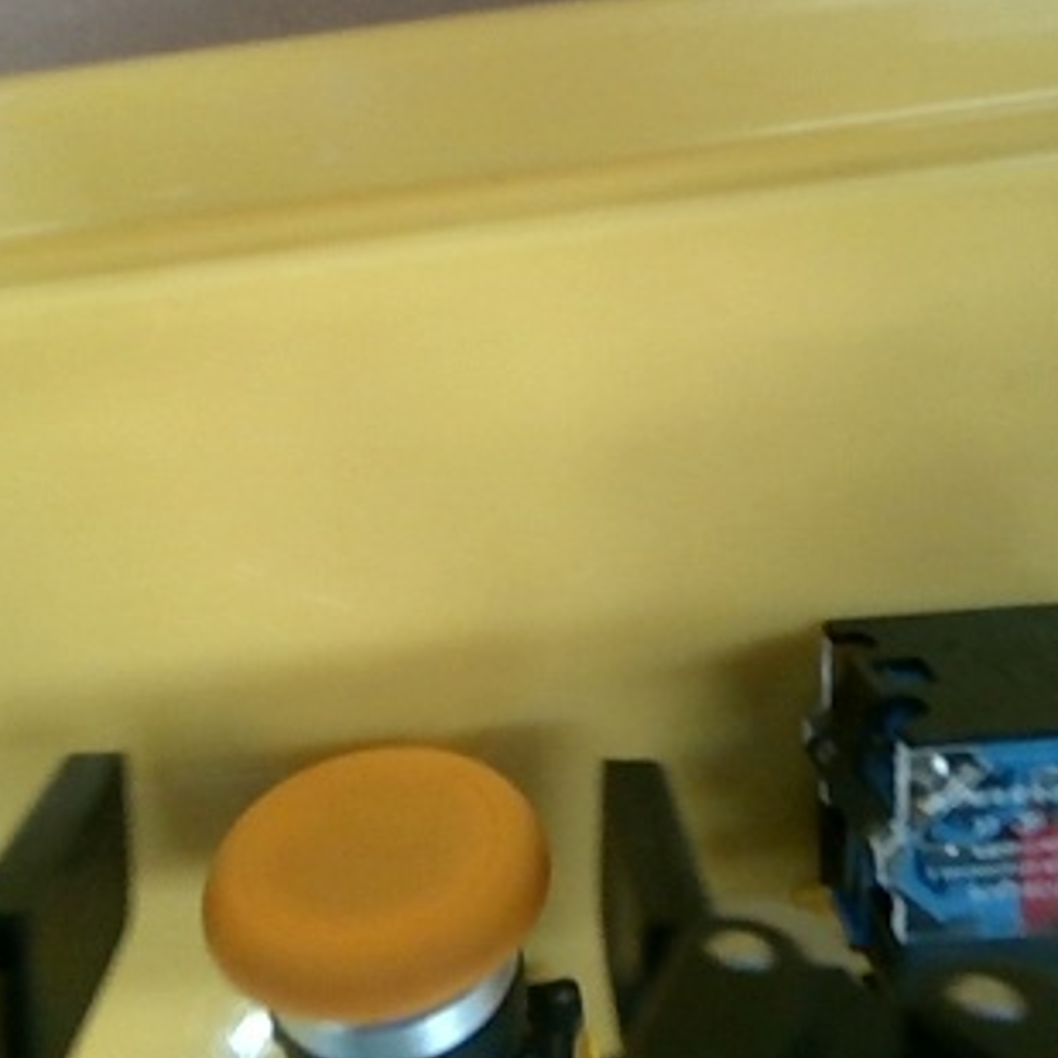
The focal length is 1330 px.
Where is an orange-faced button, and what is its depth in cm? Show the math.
Pixel: (378, 881)
Endpoints: (210, 885), (546, 885)
Span in the image = 546 - 210 = 336 px
Real span ≈ 3.7 cm
Depth = focal length · real span / span in the image = 1330 · 3.7 / 336 = 14.6 cm
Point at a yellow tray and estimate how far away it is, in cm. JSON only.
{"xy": [470, 378], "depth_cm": 15.1}
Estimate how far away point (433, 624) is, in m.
0.160
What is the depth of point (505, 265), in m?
0.147
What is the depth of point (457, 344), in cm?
15.0
